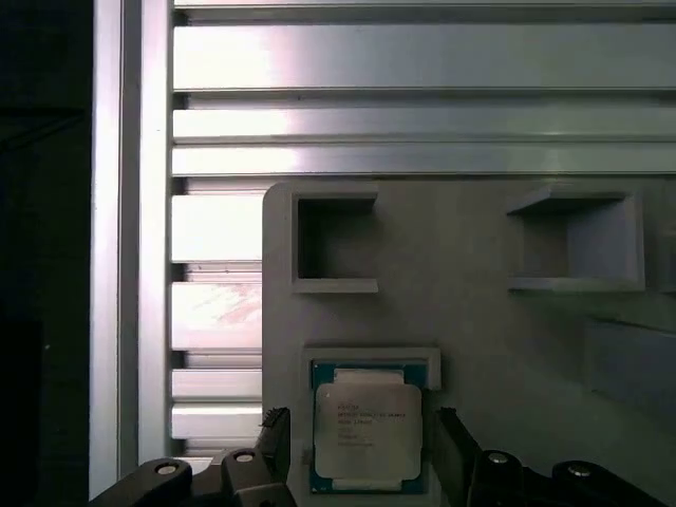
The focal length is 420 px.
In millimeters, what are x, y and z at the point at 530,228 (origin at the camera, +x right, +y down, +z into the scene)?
(86, -14, 184)

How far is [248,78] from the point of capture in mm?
194

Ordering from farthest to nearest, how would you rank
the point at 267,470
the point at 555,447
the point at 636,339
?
the point at 555,447 → the point at 636,339 → the point at 267,470

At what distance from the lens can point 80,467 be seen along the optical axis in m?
1.005

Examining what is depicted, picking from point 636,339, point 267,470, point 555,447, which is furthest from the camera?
point 555,447

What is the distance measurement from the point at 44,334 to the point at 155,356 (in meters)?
1.052

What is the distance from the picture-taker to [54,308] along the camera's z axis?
3.345ft

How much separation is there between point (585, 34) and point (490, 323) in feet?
0.467

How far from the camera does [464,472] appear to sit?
109mm

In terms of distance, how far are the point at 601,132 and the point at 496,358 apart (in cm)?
11.6

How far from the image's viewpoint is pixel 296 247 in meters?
0.147

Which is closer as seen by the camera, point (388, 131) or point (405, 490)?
point (405, 490)

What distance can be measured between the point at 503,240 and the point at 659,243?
70 mm

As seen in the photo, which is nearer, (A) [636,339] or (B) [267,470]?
(B) [267,470]

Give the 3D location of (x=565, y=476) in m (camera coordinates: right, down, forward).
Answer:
(0.056, 0.054, 0.102)

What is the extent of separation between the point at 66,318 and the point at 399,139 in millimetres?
1096

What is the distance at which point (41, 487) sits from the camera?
3.297 feet

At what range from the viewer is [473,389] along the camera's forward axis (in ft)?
0.599

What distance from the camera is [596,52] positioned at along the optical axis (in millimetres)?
193

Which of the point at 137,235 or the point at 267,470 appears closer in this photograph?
the point at 267,470

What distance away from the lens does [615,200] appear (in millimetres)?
150

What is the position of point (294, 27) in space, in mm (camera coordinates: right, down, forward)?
(-20, -108, 194)
